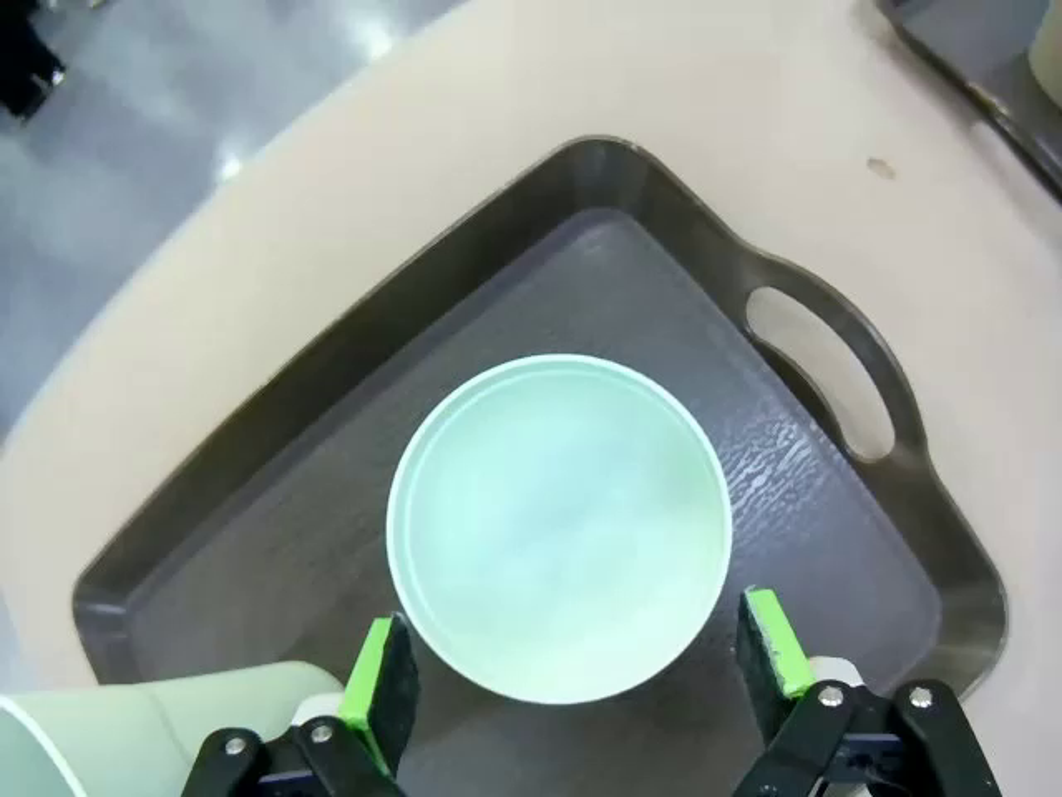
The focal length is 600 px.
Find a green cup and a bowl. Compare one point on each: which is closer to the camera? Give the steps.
Green cup: pixel (135, 721), depth ≈ 12.7 cm
Bowl: pixel (560, 522), depth ≈ 23.2 cm
Compare the depths: 12.7 < 23.2
Closer to the camera: green cup
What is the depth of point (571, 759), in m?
0.222
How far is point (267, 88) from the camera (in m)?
1.413
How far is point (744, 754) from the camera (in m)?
0.209
